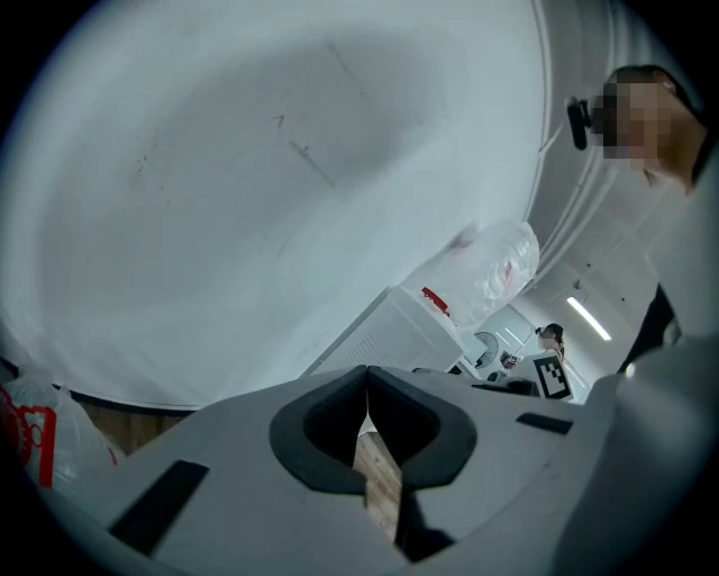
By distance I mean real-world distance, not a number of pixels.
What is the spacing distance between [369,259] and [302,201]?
0.685 ft

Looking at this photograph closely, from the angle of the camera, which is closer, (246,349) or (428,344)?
(246,349)

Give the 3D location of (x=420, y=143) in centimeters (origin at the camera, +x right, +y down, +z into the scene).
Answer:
(11.6, -27.8, 25.8)

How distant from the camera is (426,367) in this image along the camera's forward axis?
0.415m

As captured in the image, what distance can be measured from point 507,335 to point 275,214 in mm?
4602

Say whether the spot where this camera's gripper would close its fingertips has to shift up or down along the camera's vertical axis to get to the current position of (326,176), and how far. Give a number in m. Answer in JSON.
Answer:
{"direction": "up", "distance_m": 0.218}

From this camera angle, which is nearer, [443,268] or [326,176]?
[326,176]

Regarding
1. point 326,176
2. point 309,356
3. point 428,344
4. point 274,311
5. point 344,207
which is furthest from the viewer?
point 309,356

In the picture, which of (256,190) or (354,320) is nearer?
(256,190)

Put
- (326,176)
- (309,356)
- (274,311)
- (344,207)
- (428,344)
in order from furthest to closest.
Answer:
1. (309,356)
2. (428,344)
3. (274,311)
4. (344,207)
5. (326,176)

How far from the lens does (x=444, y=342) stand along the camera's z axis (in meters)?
0.410

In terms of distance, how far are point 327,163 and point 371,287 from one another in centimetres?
33.0

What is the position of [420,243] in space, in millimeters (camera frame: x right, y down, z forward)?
(177, -130, 475)

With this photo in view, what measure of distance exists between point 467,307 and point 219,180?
65.9 centimetres

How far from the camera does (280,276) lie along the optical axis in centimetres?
29.1

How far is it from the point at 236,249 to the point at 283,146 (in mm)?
155

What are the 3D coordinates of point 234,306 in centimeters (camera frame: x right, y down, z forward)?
(-23.2, 3.5, 26.9)

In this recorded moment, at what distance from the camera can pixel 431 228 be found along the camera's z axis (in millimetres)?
462

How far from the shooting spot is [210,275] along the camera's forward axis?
0.688 feet

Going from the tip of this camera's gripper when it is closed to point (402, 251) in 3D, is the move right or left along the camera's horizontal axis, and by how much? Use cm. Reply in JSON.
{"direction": "right", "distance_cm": 10.8}

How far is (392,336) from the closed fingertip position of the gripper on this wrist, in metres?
0.405

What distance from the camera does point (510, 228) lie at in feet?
1.620

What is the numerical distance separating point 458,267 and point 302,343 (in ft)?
1.831

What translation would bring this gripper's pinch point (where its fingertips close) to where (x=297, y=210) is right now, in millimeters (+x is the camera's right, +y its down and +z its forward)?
(-103, -169, 124)

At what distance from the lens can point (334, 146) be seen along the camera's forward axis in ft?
0.644

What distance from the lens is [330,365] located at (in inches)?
22.67

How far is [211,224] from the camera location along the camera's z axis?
172 millimetres
